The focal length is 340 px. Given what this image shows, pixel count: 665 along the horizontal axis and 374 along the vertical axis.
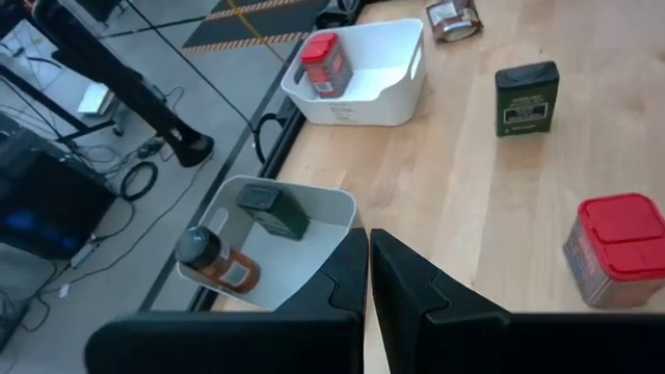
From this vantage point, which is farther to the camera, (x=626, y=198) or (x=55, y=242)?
(x=55, y=242)

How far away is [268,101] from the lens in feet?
6.92

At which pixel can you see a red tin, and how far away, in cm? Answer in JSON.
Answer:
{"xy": [319, 62], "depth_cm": 50.7}

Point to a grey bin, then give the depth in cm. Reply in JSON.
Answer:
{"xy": [323, 224], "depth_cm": 43.3}

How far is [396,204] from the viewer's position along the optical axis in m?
0.42

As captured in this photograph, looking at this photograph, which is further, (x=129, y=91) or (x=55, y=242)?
(x=55, y=242)

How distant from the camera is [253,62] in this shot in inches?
96.49

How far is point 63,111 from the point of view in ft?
8.14

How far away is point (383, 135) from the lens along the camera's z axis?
48.6cm

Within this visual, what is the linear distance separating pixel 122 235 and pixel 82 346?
0.60m

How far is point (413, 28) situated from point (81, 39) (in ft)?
5.42

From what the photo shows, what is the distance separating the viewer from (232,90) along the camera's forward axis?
7.695 ft

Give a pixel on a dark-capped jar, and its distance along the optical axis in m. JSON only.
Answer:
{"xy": [217, 263], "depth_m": 0.364}

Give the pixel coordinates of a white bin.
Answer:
(400, 57)

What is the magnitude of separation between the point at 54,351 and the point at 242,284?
190.4 cm

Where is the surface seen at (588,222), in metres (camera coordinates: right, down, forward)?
(0.192, 0.025, 0.253)

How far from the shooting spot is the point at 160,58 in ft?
10.29

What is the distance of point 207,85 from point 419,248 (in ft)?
8.37

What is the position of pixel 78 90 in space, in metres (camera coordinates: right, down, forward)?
(-2.287, -0.885, 2.962)

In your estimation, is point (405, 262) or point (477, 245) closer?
point (405, 262)

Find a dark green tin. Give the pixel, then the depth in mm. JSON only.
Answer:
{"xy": [525, 98], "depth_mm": 359}

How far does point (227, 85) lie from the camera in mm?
2406
